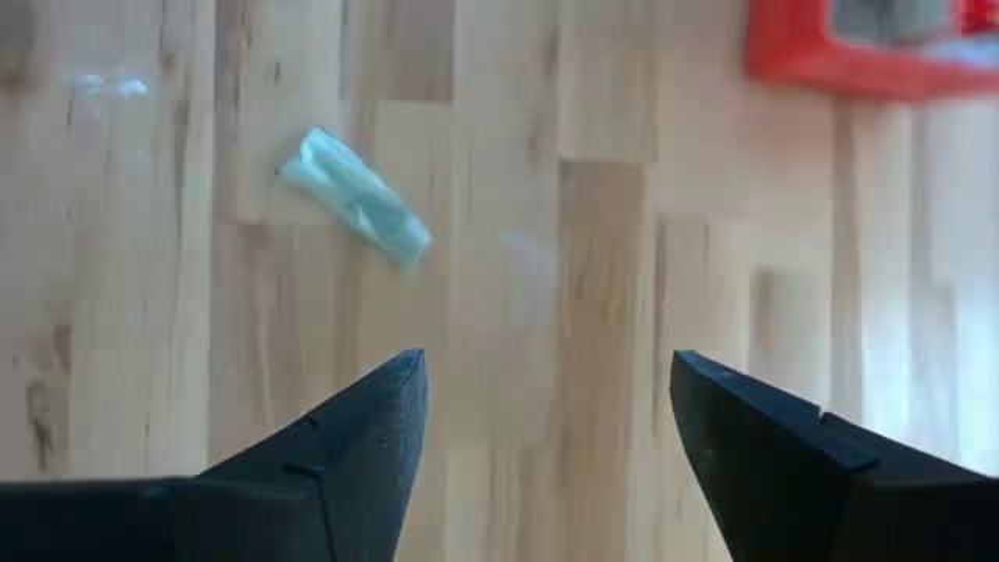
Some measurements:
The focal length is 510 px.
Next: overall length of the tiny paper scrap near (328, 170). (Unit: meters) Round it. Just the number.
0.06
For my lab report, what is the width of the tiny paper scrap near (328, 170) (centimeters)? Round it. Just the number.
2
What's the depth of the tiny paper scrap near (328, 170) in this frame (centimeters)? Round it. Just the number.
19
